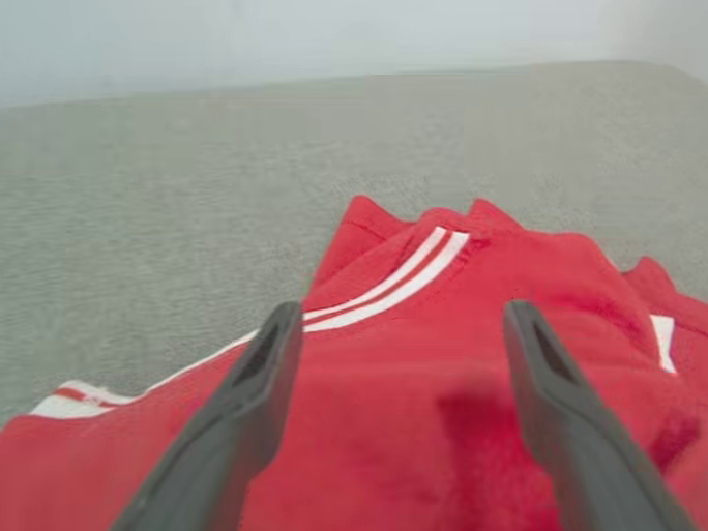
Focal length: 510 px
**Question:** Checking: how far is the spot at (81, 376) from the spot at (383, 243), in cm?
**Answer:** 14.6 cm.

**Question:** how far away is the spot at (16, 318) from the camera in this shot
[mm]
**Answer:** 217 mm.

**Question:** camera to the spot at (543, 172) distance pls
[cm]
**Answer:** 34.3 cm.

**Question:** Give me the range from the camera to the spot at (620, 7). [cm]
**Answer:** 63.2 cm.

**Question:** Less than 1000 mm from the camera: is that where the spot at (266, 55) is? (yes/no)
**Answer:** Yes.

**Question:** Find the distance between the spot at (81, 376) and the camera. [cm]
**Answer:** 20.3 cm.

